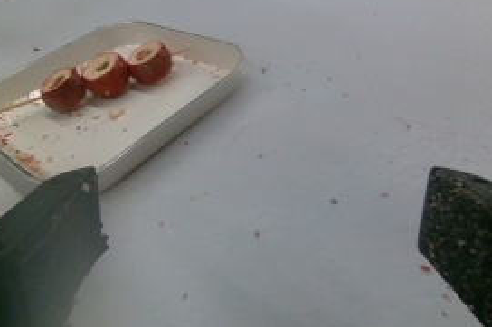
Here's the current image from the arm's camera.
Edge to edge, how wide is the red cored fruit at pixel x=105, y=73? (in inches) Round it. Spell it out.
One inch
distance camera the tray
(in inches) Round it. Spell it out.
Nine inches
Give the depth of the red cored fruit at pixel x=105, y=73 relative to the camera. (in inches) Round it. Spell it out.
Ten inches
Give an estimate of the distance between the tray at pixel x=107, y=136 and the red cored fruit at pixel x=105, y=73. (in inches) Round it. Spell it out.
Two inches
